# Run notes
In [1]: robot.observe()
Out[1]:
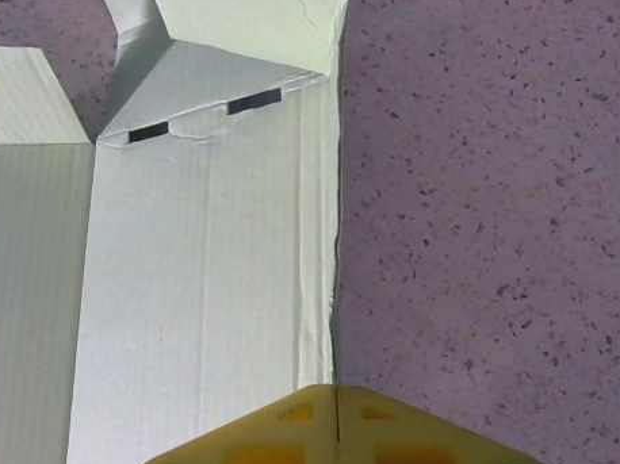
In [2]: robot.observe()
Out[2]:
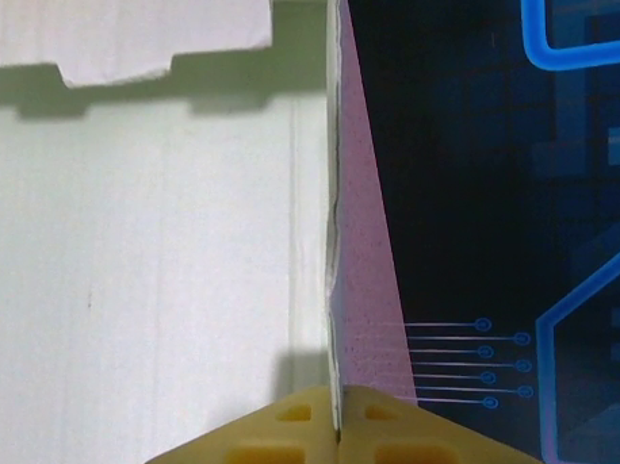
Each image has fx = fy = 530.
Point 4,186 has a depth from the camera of 11.0 centimetres.
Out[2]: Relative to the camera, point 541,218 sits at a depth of 48.9 centimetres.
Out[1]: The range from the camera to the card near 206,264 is 15.5 centimetres.
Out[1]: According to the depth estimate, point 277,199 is 14.4 centimetres from the camera.
